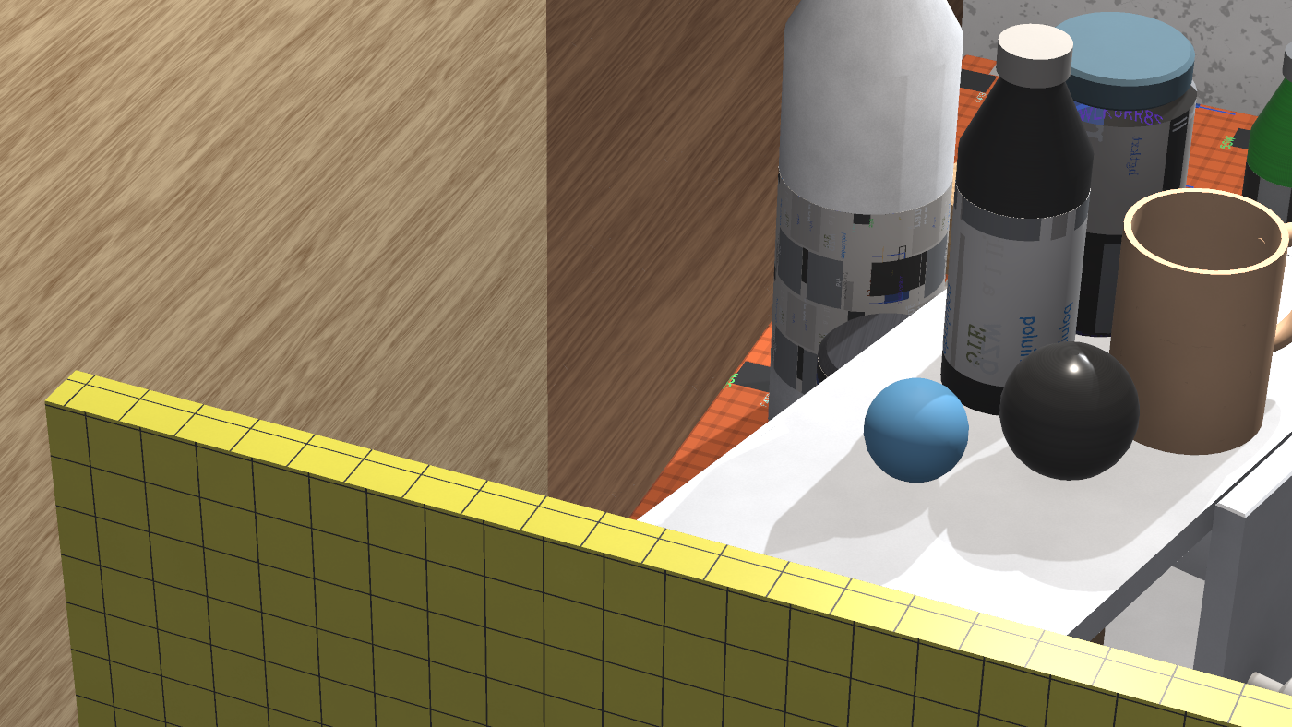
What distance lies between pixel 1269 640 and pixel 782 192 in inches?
14.93

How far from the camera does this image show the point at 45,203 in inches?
65.66

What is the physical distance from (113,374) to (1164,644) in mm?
578

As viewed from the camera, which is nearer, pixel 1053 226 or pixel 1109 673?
pixel 1109 673

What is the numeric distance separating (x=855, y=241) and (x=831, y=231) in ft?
0.044

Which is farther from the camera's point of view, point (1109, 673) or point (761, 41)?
point (761, 41)

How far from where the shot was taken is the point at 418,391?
217.8 cm

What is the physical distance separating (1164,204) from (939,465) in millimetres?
151

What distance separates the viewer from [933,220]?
1664 mm

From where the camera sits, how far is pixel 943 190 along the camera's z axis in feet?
5.450

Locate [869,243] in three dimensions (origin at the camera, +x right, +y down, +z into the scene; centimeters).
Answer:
(11.1, -6.0, 165.4)

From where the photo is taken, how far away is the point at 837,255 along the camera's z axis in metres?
1.661

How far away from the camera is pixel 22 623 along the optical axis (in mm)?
1748

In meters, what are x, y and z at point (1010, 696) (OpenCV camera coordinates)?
(0.111, 0.102, 1.020)

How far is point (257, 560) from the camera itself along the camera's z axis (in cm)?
112.1

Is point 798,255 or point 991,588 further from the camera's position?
point 798,255

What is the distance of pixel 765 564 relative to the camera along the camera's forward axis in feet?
3.453
